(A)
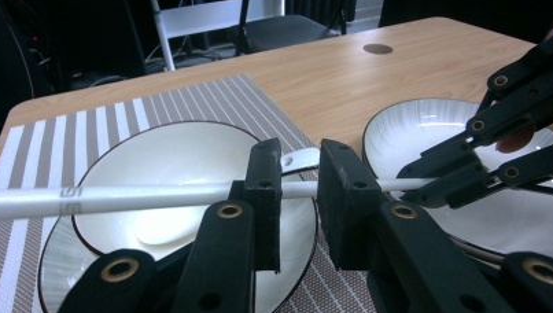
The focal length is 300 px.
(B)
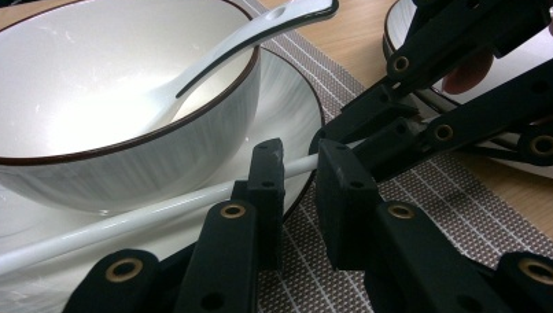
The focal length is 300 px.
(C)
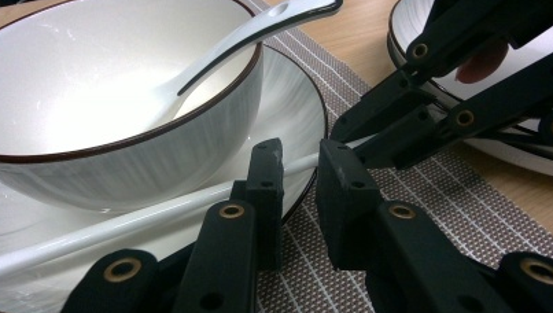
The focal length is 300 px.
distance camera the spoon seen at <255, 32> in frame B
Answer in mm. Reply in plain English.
It's roughly 104 millimetres from the lens.
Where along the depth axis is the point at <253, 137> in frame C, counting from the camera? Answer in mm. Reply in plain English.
The camera is 168 millimetres from the point at <253, 137> in frame C.
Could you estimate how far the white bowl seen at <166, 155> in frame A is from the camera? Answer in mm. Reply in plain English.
It's 214 millimetres away.
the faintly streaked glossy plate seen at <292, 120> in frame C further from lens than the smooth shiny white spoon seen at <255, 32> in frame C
Yes.
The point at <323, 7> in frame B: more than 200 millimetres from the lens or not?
No.
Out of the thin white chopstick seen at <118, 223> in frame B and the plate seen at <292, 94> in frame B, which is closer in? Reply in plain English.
That's the thin white chopstick.
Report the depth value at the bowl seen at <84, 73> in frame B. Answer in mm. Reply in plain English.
I'd estimate 146 millimetres.
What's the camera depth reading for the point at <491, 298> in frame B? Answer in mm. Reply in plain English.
It's about 45 millimetres away.
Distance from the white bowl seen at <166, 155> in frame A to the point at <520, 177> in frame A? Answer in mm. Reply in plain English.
Best guess: 204 millimetres.
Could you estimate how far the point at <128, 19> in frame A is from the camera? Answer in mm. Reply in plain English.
I'd estimate 1369 millimetres.
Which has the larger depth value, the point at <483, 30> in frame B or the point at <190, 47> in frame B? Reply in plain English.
The point at <190, 47> in frame B is the more distant one.
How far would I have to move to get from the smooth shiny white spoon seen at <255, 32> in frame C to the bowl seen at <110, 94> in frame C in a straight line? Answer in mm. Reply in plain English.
Looks like 93 millimetres.
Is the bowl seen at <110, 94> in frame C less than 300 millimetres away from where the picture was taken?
Yes.
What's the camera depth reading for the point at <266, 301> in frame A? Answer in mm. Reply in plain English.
The camera is 173 millimetres from the point at <266, 301> in frame A.
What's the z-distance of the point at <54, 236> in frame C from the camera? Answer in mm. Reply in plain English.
Depth: 131 millimetres.
